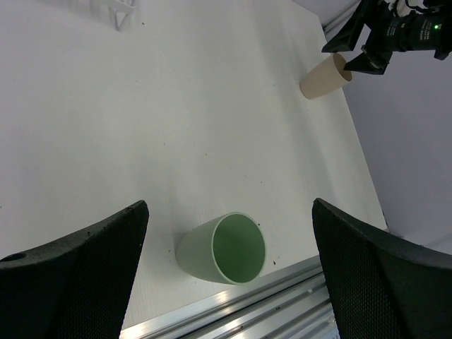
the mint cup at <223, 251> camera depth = 37 centimeters
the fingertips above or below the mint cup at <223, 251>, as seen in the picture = above
